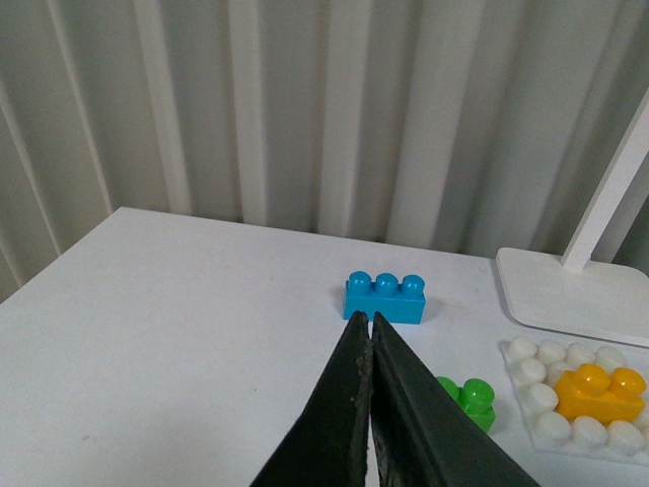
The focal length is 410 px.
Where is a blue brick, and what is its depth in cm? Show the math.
Position in the image: (398, 301)
Endpoints: (346, 294), (425, 300)
Apparent span = √((425 - 346)² + (300 - 294)²) = 79 px
Real span ≈ 9.5 cm
Depth = focal length × real span / apparent span = 410 × 9.5 / 79 = 49.3 cm
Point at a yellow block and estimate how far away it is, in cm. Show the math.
Position in the image: (586, 391)
Endpoints: (597, 419), (603, 369)
Apparent span = √((603 - 597)² + (419 - 369)²) = 50 px
Real span ≈ 4.9 cm
Depth = focal length × real span / apparent span = 410 × 4.9 / 50 = 40.2 cm
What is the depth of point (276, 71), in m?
0.604
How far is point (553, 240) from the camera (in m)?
0.692
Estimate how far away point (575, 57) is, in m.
0.528
